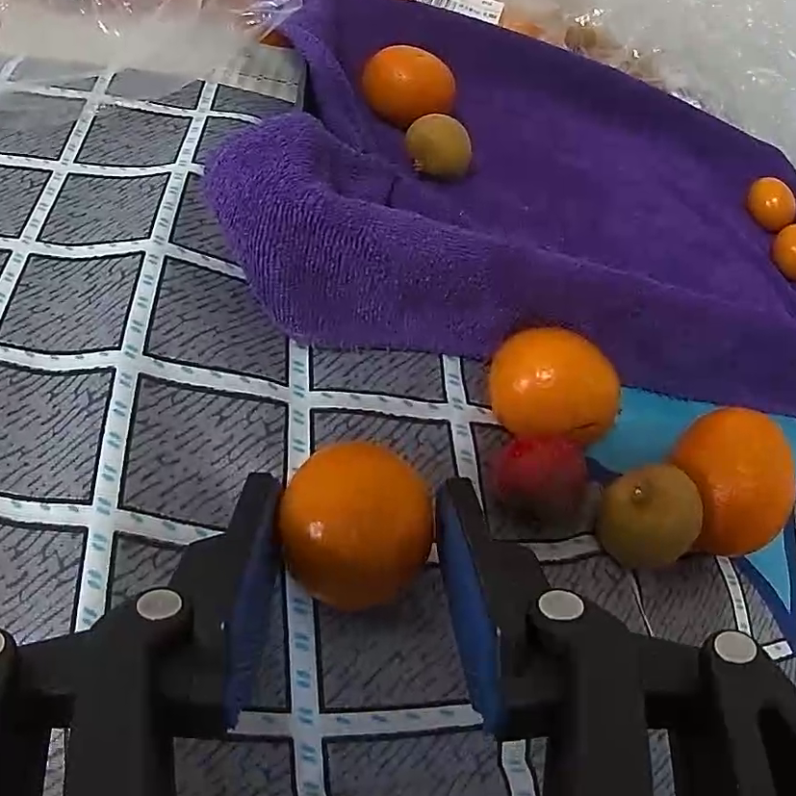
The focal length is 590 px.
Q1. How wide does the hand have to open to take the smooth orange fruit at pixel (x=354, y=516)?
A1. 3.0 cm

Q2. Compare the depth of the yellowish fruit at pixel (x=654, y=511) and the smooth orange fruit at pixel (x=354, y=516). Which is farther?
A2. the yellowish fruit

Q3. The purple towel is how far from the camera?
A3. 23.4 cm

